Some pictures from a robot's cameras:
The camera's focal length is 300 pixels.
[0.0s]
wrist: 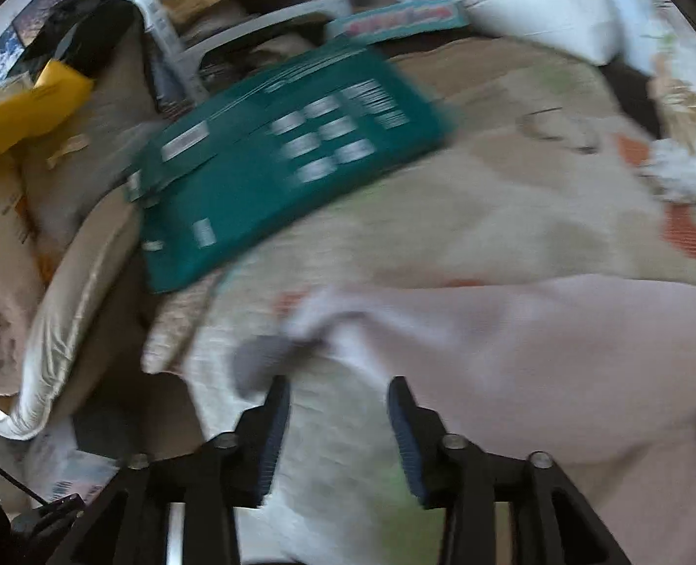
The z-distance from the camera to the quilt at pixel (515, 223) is 8.6 inches.
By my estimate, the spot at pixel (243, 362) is 8.0 inches from the camera.
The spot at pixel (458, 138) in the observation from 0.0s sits 11.4 inches from the camera.
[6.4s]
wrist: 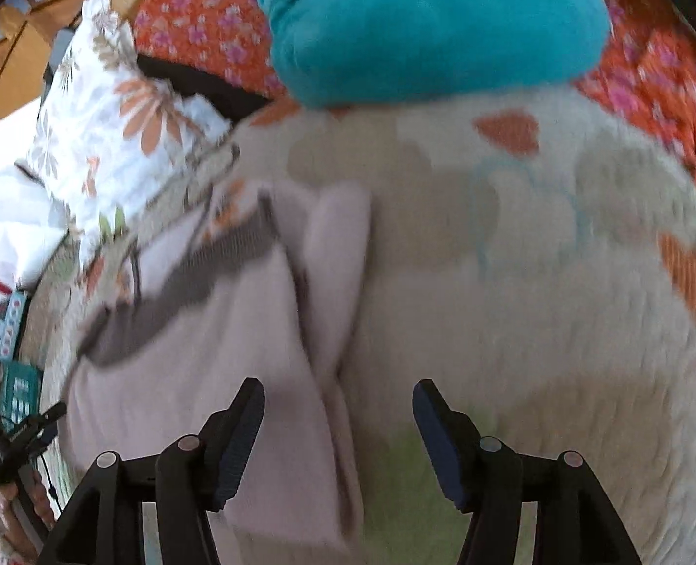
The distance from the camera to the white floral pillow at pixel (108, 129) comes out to 12.2 inches.
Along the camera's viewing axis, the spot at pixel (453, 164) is 7.8 inches out.
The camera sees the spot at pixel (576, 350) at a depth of 4.6 inches.
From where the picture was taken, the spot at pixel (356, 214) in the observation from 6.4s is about 7.3 inches away.
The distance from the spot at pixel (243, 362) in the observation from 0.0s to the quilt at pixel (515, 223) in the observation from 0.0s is 9.4 inches.
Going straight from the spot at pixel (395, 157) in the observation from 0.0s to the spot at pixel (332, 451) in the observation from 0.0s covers 10.0 inches.
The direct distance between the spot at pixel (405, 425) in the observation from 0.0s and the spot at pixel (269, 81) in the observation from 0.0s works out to 14.7 inches.
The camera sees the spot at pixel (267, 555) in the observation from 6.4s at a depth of 4.6 inches.
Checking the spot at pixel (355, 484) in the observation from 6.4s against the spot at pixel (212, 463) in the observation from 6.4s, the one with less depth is the spot at pixel (212, 463) in the observation from 6.4s.
